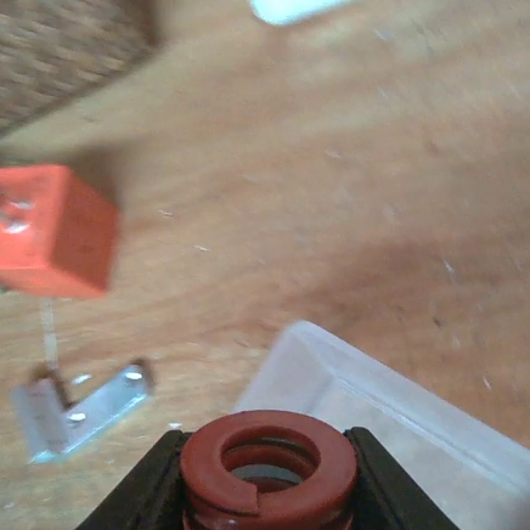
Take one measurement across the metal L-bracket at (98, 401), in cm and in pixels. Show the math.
Actual size ≈ 7.2 cm
Opposite edges: (22, 427), (147, 386)
Apparent size = sqrt((147 - 22)^2 + (427 - 386)^2) = 132 px
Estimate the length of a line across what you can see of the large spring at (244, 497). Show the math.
Actual size ≈ 2.5 cm
Opposite edges: (187, 497), (350, 497)
Apparent size = 350 - 187 = 163 px
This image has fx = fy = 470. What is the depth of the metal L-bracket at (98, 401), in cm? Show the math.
Distance = focal length * actual size / apparent size = 470 * 7.2 / 132 = 25.6 cm
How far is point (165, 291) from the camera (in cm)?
27.8
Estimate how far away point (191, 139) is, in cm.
30.5
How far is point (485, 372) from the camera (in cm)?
21.5
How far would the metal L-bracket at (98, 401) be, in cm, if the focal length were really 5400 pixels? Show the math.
Distance = focal length * actual size / apparent size = 5400 * 7.2 / 132 = 294.5 cm
